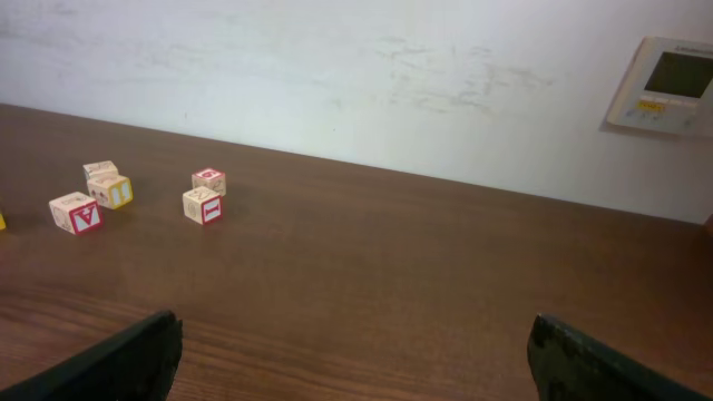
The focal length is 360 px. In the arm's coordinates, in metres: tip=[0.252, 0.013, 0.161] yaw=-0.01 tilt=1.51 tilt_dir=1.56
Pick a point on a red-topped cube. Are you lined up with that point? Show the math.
Red-topped cube: at (208, 177)
Spot straight below the gripper: below the picture
Error right in the picture ≈ -0.168 m
Error up in the picture ≈ 0.343 m
Picture right, in the arm's axes = (cos(yaw), sin(yaw)) = (cos(-0.01), sin(-0.01)) = (1.000, -0.010)
Picture up, in the arm's axes = (-sin(yaw), cos(yaw)) = (0.010, 1.000)
Move = error right · picture right + error up · picture up = -0.168 · (1.000, -0.010) + 0.343 · (0.010, 1.000) = (-0.165, 0.345) m
Goal = tip + move = (0.252, 0.013) + (-0.165, 0.345) = (0.087, 0.358) m
Length of the move = √((-0.165)² + 0.345²) = 0.382 m
Lined up (within 0.02 m)? 0.382 ≥ 0.02, so no
